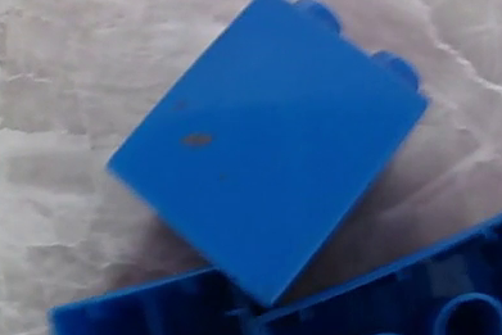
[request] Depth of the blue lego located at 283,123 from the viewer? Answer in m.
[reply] 0.074 meters.
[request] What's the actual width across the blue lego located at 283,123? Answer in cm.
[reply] 3.0 centimeters.
